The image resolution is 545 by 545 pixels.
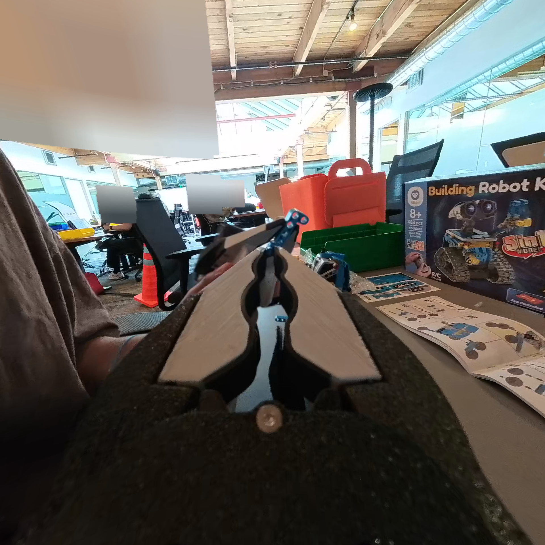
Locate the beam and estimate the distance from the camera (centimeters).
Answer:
[290,225], 17.6 centimeters

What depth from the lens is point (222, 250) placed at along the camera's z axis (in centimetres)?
21.3

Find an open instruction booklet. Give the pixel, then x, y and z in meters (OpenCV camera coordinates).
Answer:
(471, 333), at (0.273, 0.083, 0.313)

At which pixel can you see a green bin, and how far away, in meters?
[354, 244], 0.599 meters

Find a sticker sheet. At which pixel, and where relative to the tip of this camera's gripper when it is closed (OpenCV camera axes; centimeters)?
[395, 286], offset (28.4, 4.7, 37.4)

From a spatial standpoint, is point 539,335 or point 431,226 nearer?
point 539,335

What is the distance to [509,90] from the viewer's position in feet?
11.686

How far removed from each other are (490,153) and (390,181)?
12.350ft

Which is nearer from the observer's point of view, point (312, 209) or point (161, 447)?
point (161, 447)

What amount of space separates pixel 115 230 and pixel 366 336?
394.5 cm

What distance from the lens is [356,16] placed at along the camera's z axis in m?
3.561

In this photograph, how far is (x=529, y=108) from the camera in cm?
320.6

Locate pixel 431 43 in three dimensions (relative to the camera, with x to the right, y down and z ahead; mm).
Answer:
(2271, -3276, 3264)

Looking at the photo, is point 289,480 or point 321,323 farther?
point 321,323

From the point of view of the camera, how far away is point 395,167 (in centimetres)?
143.6

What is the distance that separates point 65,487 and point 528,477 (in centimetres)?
29.1

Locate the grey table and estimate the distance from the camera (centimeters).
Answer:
(442, 368), 28.3 centimeters

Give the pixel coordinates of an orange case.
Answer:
(333, 200)

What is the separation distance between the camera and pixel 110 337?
0.342m

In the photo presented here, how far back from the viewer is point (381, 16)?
3.593 metres

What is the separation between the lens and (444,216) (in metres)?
0.470

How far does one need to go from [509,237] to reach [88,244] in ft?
17.840

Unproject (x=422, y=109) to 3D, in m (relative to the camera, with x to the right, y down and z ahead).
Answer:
(3.206, -3.484, 4.877)
